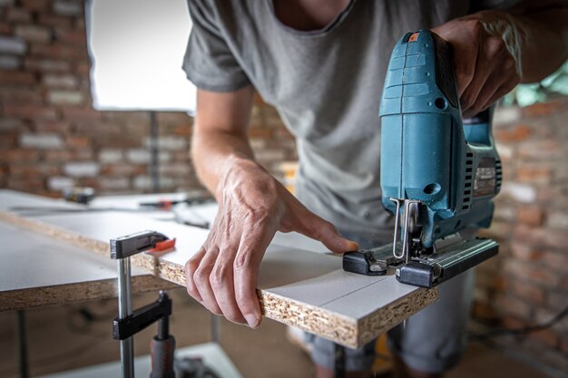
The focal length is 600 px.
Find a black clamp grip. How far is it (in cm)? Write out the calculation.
Location: (135, 244)
Opposite edges: (111, 251), (164, 235)
Apparent size = sqrt((164 - 111)^2 + (251 - 235)^2) = 55 px
Real size ≈ 5.2 cm
Depth = focal length * real size / apparent size = 600 * 5.2 / 55 = 56.7 cm
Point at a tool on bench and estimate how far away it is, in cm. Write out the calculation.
Location: (430, 169)
Opposite edges: (426, 30), (432, 285)
Apparent size = sqrt((432 - 426)^2 + (285 - 30)^2) = 255 px
Real size ≈ 21.1 cm
Depth = focal length * real size / apparent size = 600 * 21.1 / 255 = 49.6 cm
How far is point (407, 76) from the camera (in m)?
0.48
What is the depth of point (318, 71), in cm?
69.4
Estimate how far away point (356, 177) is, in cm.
76.5
